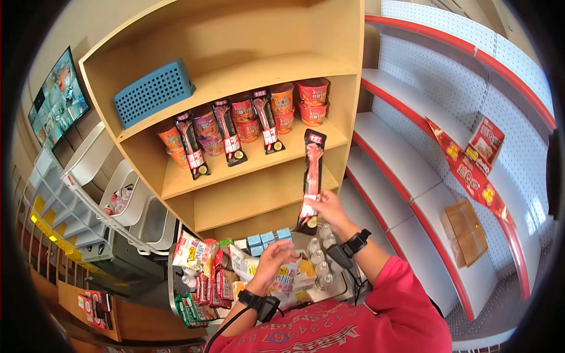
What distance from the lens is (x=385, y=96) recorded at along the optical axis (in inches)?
24.17

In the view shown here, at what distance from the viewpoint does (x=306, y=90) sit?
695 mm

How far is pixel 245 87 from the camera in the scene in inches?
17.48

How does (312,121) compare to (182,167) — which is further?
(312,121)

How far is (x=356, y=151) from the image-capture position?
3.908 ft

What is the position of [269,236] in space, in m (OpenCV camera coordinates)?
(-0.064, 0.245, 0.675)

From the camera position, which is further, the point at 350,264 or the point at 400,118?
the point at 400,118

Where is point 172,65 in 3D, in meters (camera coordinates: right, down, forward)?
(-0.329, -0.315, 0.377)

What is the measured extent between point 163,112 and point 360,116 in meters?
1.269

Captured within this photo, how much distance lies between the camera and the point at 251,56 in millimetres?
665

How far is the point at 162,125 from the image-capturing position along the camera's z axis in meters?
0.630

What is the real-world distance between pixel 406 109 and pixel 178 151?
2.945 feet

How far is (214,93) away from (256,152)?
1.078 feet

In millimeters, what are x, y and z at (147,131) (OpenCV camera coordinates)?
(-610, -183, 611)

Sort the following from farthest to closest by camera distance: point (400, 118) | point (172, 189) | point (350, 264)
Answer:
point (400, 118) → point (172, 189) → point (350, 264)

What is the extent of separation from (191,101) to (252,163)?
13.66 inches

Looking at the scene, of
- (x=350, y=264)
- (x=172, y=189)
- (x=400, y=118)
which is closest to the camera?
(x=350, y=264)

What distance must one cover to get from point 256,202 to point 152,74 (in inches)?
30.17

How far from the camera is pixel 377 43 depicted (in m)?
0.818

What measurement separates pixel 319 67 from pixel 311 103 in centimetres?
19.4

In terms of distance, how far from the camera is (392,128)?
1.010m

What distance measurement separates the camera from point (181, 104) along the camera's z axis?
42.6cm
